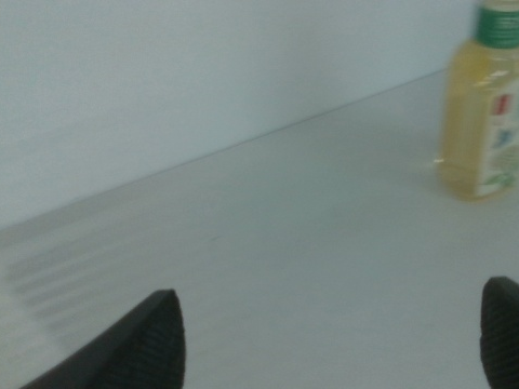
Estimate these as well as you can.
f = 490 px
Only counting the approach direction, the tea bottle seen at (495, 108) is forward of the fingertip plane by 26 cm.
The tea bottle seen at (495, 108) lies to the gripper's right.
